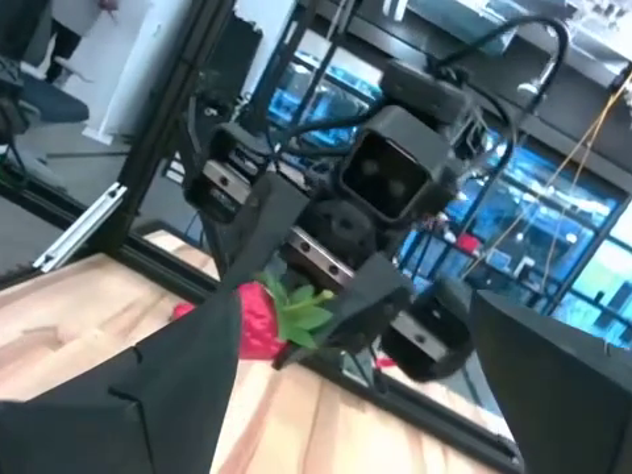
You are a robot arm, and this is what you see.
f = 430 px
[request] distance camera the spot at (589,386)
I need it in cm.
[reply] 6.6 cm.
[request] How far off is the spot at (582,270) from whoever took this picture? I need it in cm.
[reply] 404.0 cm.
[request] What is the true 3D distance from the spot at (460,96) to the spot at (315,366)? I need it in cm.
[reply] 47.6 cm.
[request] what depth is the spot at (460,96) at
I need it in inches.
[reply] 10.0 in.
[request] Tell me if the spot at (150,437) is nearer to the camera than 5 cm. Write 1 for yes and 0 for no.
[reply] 0
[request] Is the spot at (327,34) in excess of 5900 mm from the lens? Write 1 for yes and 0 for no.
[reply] 0
